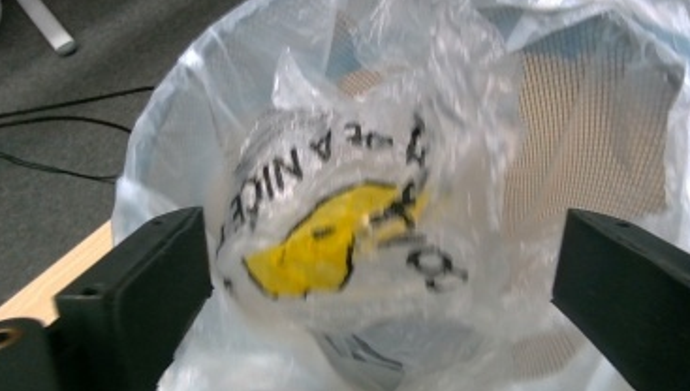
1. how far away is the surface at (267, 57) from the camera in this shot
The surface at (267, 57) sits about 21.0 cm away.
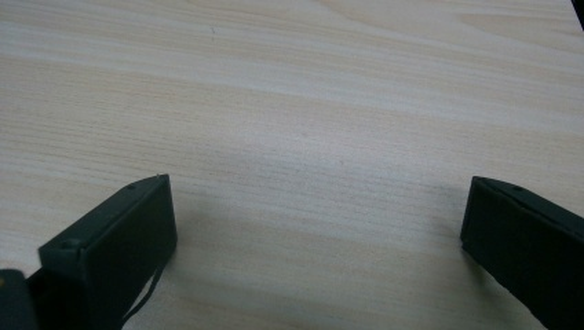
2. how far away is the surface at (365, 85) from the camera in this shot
The surface at (365, 85) sits about 14.4 cm away.
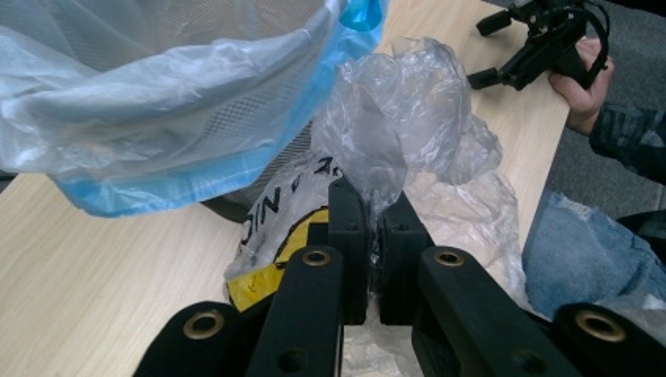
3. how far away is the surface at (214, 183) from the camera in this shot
The surface at (214, 183) sits about 19.9 cm away.
